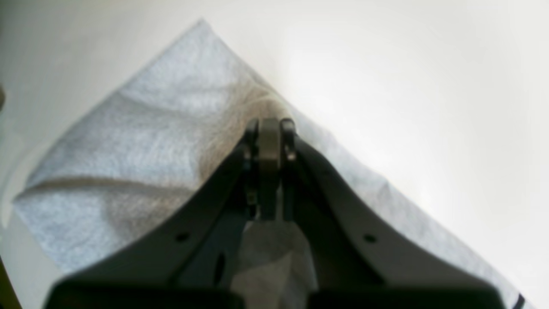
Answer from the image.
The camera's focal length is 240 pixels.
Prompt: What's the depth of the point at column 311, row 204 in this frame (m)? Just the number.
Response: 0.081

Prompt: What's the depth of the point at column 453, row 228 in this frame (m)? Just the number.
Response: 0.138

Prompt: How much is the distance from the point at column 456, row 184 to the point at column 453, row 228 (m)? Just the number.
Response: 0.026

Prompt: So which is further, the point at column 58, row 80 or the point at column 329, row 26?
Response: point at column 58, row 80

Prompt: Who is nearer to the camera, the point at column 456, row 184 or the point at column 88, row 13?
Response: point at column 456, row 184

Prompt: Straight-line distance, the point at column 88, row 13 to the point at column 58, row 80 (m)? Just the number.
Response: 0.083

Prompt: Please report the distance between the lens and the point at column 20, row 141. I need it in m. Just the number.
Response: 0.250

